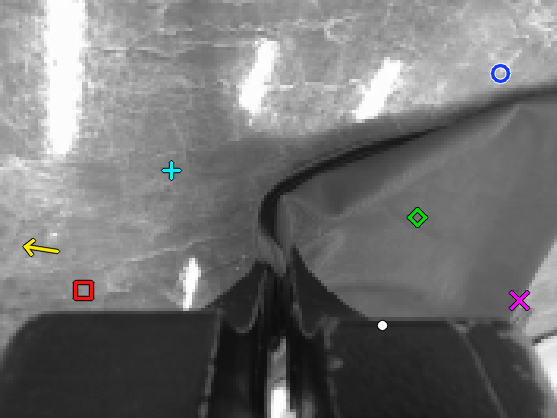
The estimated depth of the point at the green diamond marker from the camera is twenty centimetres.
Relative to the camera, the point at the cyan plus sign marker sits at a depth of fourteen centimetres.
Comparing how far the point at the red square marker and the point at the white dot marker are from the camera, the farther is the point at the red square marker.
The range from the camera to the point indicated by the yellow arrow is fifteen centimetres.
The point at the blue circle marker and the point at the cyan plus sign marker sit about sixteen centimetres from each other.
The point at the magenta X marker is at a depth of twenty-nine centimetres.
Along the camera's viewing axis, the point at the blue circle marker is sixteen centimetres out.
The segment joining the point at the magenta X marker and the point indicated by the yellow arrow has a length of thirty-six centimetres.
